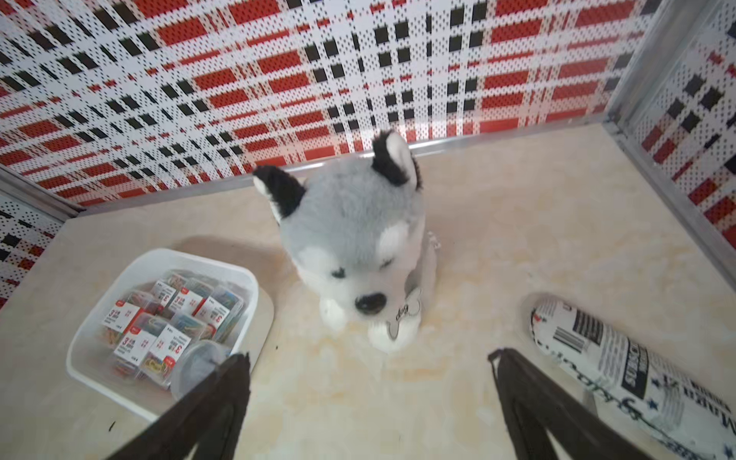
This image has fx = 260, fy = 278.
The distance from the camera to the paper clips at (160, 317) is 361 millimetres.
I need to move sideways to line up with the paper clips at (160, 317), and the move is 298 millimetres to the left.
